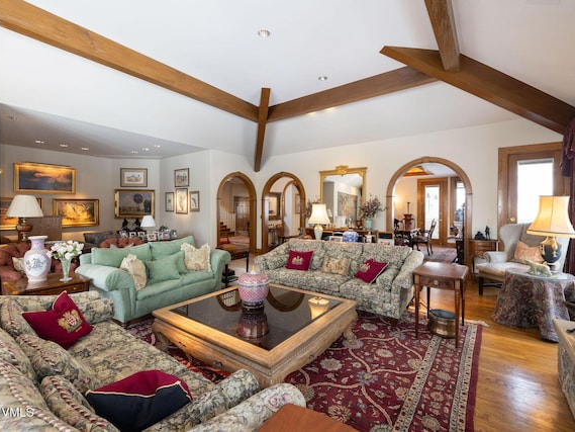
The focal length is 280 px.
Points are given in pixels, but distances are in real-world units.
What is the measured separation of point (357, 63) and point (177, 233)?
6.32 m

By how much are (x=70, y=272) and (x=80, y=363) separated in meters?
2.54

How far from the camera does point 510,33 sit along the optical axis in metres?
2.79

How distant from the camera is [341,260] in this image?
13.3ft

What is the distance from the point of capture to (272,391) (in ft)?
3.84

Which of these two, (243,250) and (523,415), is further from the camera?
(243,250)

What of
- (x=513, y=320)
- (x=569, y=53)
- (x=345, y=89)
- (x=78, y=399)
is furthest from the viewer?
(x=345, y=89)

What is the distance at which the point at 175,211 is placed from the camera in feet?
26.6

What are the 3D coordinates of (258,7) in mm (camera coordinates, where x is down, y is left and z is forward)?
(-2102, 298, 2860)

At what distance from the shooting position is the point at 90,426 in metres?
0.81

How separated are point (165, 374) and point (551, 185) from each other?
642 centimetres

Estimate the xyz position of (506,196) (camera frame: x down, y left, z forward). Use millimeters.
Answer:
(-349, -3983, 5209)

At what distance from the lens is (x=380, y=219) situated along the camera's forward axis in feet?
21.4

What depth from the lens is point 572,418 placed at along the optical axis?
1.90 metres

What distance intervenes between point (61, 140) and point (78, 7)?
4.10 metres

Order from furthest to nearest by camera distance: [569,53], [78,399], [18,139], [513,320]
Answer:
1. [18,139]
2. [513,320]
3. [569,53]
4. [78,399]

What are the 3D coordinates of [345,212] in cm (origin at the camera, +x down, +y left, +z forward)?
(-9, -164, 812)

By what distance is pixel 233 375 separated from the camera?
4.41 ft

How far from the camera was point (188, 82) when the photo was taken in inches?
177

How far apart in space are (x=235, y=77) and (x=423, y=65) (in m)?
2.74

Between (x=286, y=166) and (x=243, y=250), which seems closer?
(x=243, y=250)

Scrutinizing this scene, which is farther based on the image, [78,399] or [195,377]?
[195,377]

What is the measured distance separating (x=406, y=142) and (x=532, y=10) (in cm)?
380
